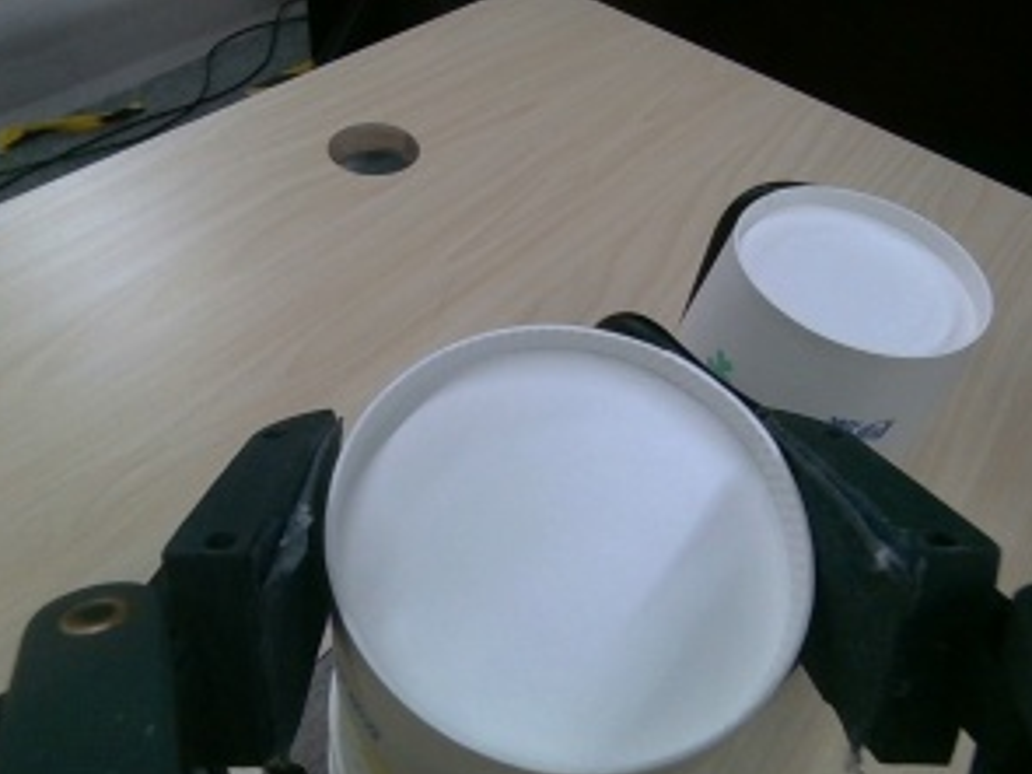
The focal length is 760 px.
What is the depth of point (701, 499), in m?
0.085
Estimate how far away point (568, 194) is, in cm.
39.7
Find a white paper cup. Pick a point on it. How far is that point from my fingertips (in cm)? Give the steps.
Where the fingertips would meet: at (537, 467), depth ≈ 11.4 cm
White paper cup: at (571, 548), depth ≈ 8.2 cm
Forward = object depth − fingertip depth = 8.2 − 11.4 = -3.2 cm
Right of the fingertips ≈ 0.1 cm
Down from the fingertips ≈ 0.7 cm
Total distance = √(forward² + right² + down²) = √((-3.2)² + 0.1² + 0.7²) = 3.3 cm
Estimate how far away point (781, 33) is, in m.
0.824
